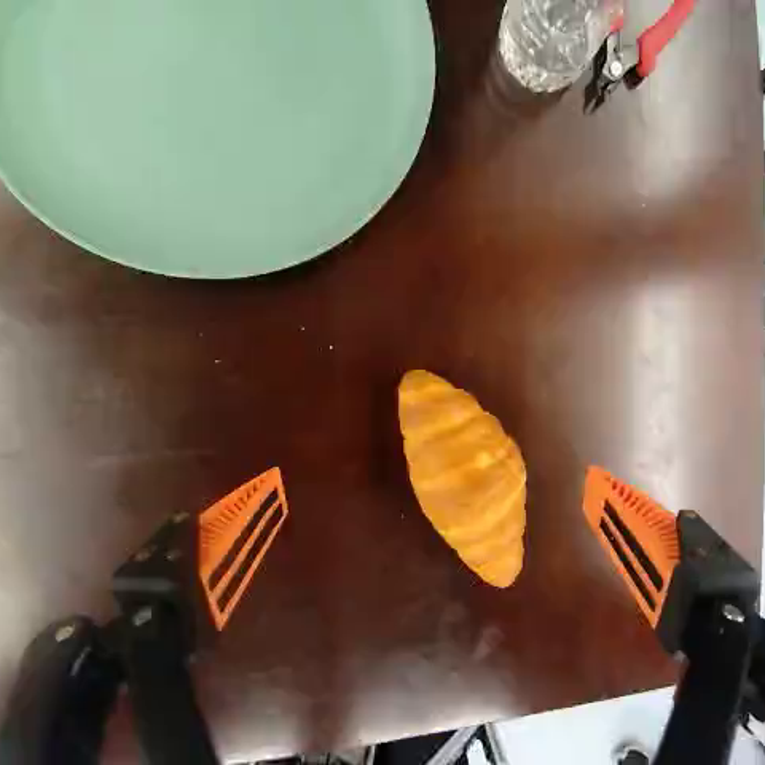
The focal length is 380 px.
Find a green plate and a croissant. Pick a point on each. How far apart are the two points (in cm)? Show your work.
Green plate: at (207, 139), depth ≈ 21.6 cm
Croissant: at (467, 469), depth ≈ 21.0 cm
Gap across the image ≈ 24.0 cm
Depth gap = 21.6 - 21.0 = 0.6 cm
Total distance = sqrt(gap across the image^2 + depth gap^2) = sqrt(24.0^2 + 0.6^2) = 24.0 cm
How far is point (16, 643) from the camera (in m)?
0.22
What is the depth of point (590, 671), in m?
0.28
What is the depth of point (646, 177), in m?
0.26
